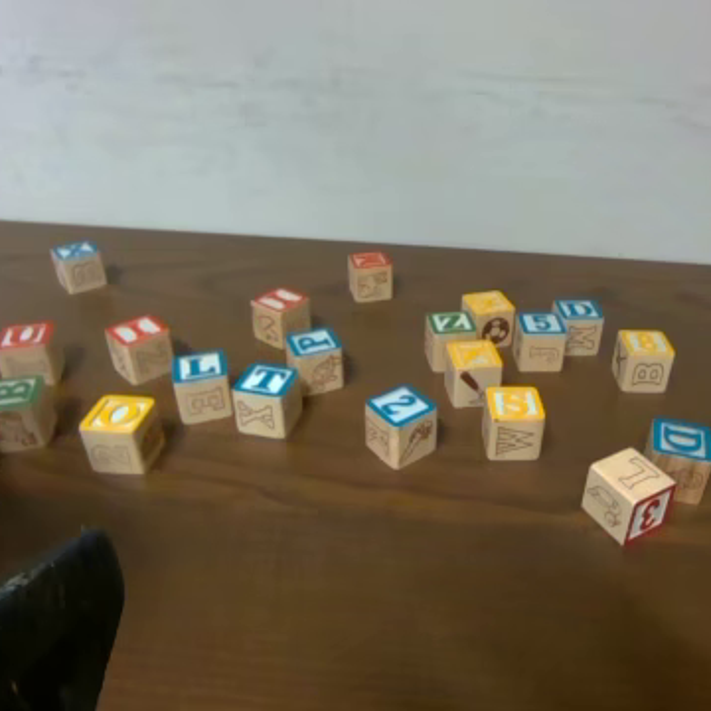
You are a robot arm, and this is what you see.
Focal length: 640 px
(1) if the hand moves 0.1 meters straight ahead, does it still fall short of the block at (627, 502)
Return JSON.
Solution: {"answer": true}
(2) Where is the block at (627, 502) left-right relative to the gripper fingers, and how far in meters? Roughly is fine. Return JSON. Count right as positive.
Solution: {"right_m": 0.09}
